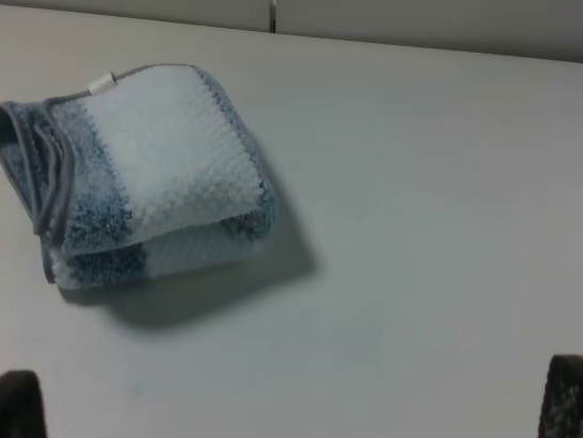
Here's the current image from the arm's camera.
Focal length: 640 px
Query: For a 7 centimeters opening, is the towel seen at 138,177 narrow enough? (yes/no)
Result: No
Query: What distance separates the towel seen at 138,177 from the camera? [cm] Reply in plain English.
Result: 41.7 centimeters, roughly.
